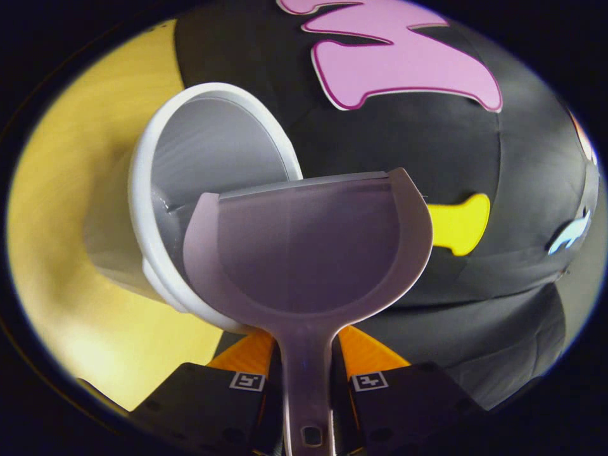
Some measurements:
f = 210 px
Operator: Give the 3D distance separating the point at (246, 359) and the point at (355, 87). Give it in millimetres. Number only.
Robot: 351
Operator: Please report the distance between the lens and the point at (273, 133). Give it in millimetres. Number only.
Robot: 221
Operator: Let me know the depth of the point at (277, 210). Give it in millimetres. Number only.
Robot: 187
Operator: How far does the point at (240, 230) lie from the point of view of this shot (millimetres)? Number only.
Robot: 187
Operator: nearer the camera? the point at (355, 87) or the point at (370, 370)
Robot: point at (370, 370)
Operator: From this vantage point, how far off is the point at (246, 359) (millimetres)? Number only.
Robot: 81
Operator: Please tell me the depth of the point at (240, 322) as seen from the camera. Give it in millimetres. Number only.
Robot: 112
